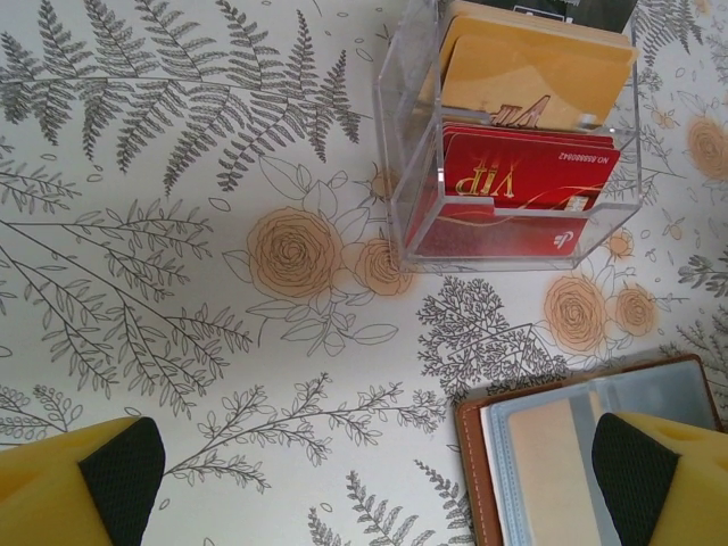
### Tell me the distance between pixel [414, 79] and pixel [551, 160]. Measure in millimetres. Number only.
66

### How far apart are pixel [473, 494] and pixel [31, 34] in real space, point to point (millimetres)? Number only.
256

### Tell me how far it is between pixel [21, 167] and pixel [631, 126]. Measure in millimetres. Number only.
265

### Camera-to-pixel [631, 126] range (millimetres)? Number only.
216

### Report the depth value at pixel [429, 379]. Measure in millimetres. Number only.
195

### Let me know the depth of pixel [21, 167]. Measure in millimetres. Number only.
161

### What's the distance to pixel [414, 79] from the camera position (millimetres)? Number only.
177

